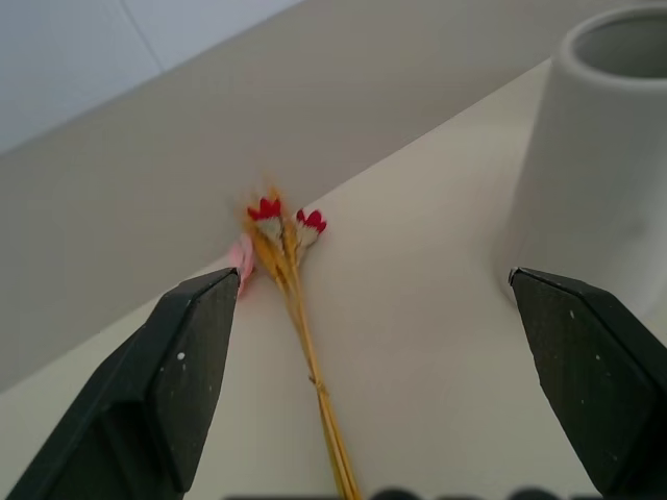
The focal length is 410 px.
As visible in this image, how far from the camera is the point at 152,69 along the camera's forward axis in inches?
21.64

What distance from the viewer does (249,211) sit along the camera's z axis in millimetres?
327

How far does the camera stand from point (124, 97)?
0.586 metres

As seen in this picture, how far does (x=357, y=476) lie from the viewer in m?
0.212

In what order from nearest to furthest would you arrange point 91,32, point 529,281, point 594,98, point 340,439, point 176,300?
point 176,300
point 529,281
point 594,98
point 340,439
point 91,32

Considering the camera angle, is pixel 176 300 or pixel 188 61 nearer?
pixel 176 300

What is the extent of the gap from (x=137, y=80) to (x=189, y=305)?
0.585m

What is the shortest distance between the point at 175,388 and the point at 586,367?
0.232 feet

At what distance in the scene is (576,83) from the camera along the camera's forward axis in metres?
0.146

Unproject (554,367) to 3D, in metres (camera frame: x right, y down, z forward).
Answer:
(0.046, 0.024, 0.084)

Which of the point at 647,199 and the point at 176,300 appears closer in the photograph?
the point at 176,300

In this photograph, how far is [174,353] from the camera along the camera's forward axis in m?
0.064

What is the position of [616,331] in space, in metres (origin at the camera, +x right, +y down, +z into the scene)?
(0.046, 0.013, 0.067)

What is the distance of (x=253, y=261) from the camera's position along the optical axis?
1.021 ft

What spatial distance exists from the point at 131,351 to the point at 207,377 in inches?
0.72

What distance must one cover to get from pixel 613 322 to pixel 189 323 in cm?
7.2

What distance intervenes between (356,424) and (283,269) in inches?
4.49

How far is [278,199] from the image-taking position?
1.091ft

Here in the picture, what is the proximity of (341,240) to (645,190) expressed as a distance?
0.653 ft

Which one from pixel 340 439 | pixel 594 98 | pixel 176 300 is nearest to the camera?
pixel 176 300

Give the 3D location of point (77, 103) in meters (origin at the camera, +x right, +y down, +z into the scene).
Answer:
(-0.335, -0.194, 0.527)

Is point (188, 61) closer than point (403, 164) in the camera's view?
No

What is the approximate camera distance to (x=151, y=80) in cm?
56.7
